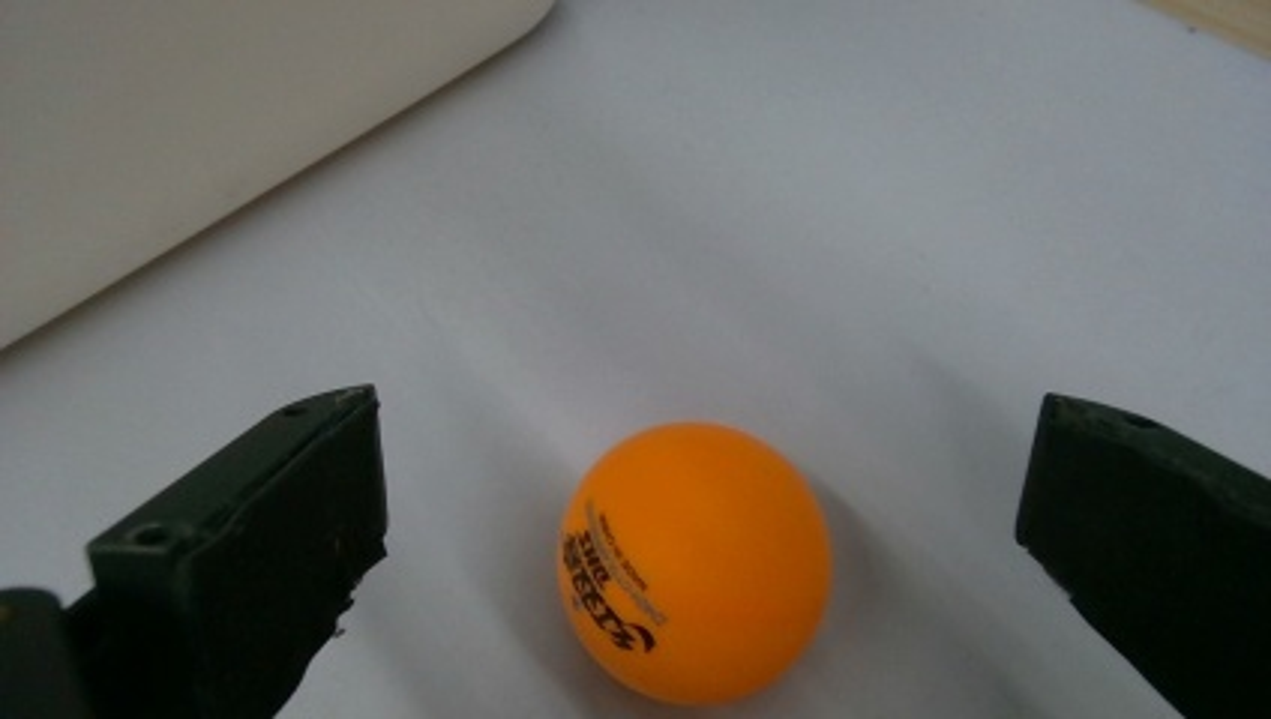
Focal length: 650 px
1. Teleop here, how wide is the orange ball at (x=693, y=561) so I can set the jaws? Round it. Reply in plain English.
The orange ball at (x=693, y=561) has a width of 4 centimeters.
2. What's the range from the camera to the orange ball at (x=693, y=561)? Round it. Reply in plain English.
The camera sees the orange ball at (x=693, y=561) at a depth of 8 centimeters.
